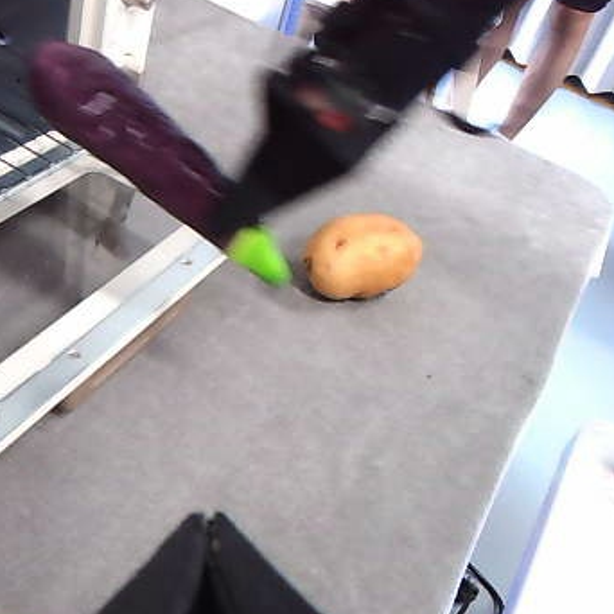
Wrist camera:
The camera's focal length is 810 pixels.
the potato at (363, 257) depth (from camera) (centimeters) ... 58.8
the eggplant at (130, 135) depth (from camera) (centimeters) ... 40.1
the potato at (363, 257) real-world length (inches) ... 3.6
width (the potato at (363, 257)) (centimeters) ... 6.3
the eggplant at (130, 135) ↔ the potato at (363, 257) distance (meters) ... 0.243
